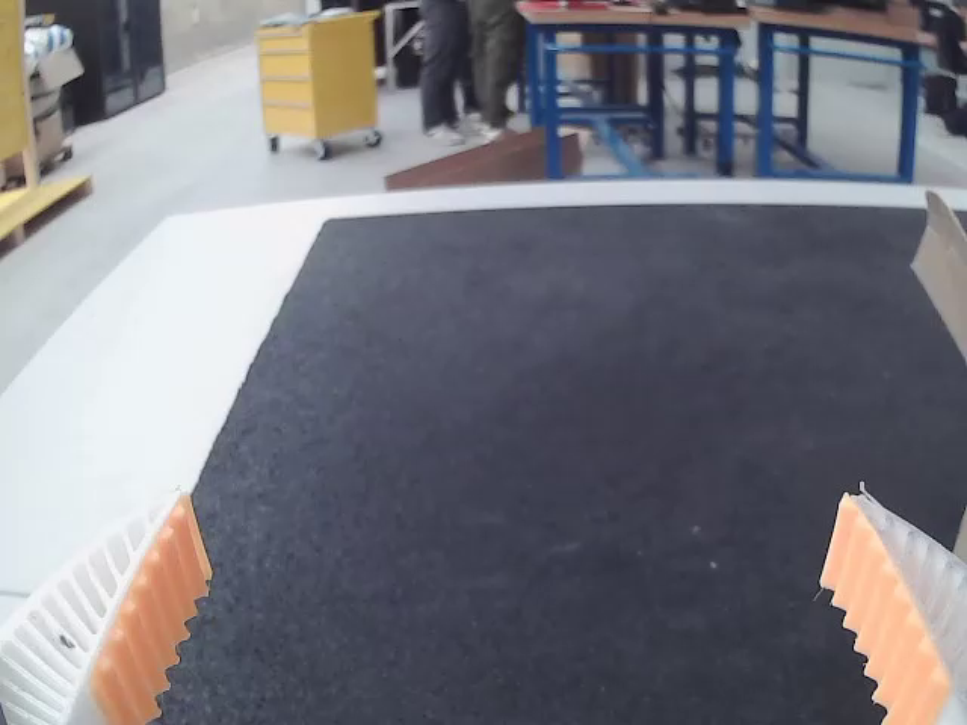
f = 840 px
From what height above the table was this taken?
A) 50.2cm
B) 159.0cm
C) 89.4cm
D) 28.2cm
D
